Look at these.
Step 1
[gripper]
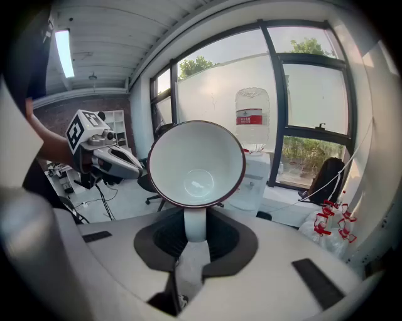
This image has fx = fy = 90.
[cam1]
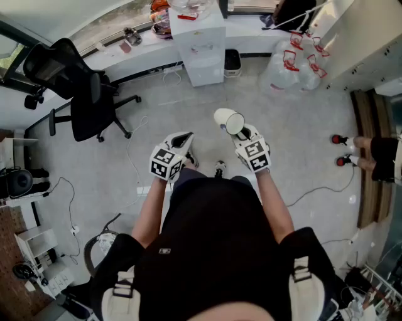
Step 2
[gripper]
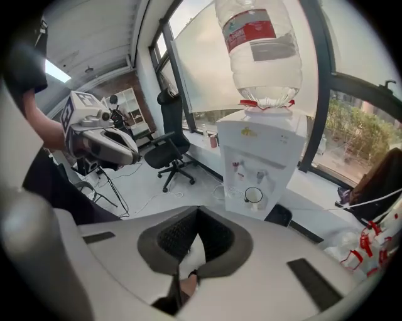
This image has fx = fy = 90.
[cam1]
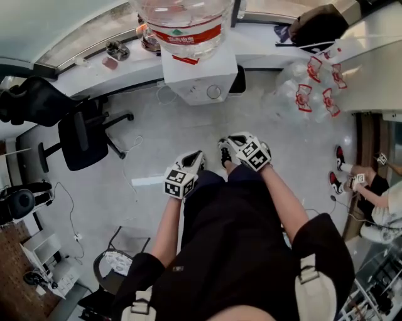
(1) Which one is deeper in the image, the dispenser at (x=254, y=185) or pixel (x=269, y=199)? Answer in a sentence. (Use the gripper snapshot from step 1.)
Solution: Pixel (x=269, y=199) is further away.
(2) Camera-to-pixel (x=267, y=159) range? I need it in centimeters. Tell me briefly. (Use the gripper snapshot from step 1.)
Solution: 58.3 centimeters.
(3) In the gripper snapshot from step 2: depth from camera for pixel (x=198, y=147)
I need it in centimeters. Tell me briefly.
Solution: 125.7 centimeters or so.
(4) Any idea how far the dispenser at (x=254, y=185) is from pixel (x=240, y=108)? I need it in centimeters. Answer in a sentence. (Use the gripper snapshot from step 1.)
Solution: That's roughly 56.7 centimeters.
